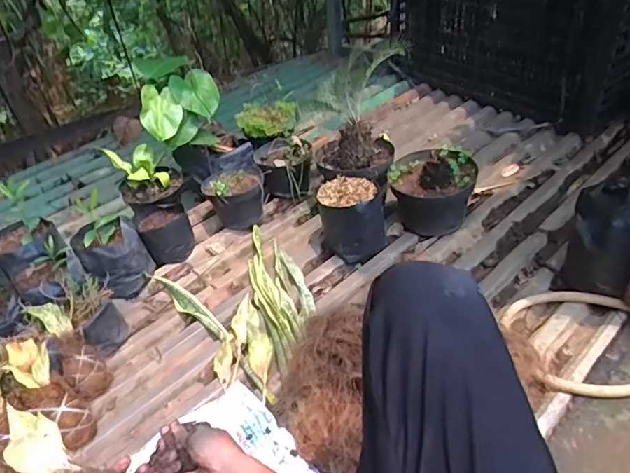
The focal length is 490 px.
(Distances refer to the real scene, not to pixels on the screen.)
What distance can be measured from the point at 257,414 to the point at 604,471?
54.9cm

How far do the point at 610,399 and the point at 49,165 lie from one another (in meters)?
1.822

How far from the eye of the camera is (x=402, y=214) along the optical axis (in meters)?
1.229

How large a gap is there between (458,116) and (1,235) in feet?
4.751

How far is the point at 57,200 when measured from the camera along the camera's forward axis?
1.577 meters

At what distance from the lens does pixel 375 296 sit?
1.495 feet

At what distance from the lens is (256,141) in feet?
4.818

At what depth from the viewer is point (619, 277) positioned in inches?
38.77

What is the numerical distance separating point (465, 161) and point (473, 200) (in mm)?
165

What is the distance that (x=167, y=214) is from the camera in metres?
1.258

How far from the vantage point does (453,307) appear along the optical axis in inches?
16.41

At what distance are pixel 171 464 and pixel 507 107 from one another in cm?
154.5

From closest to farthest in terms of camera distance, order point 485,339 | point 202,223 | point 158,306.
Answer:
point 485,339
point 158,306
point 202,223

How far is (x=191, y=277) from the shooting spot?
1238 millimetres

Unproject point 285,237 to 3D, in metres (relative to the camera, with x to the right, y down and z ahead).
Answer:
(-0.077, 0.004, 1.280)

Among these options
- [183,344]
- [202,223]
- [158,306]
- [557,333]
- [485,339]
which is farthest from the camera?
[202,223]

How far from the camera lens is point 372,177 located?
1186 mm

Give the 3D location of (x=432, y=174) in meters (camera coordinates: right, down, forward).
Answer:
(0.276, -0.147, 1.166)

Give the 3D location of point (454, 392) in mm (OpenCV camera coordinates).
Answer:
(113, 127, 399)

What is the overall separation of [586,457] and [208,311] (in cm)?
75.7

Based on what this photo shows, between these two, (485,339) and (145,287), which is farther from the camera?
(145,287)

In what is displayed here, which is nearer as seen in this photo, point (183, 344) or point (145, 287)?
point (183, 344)
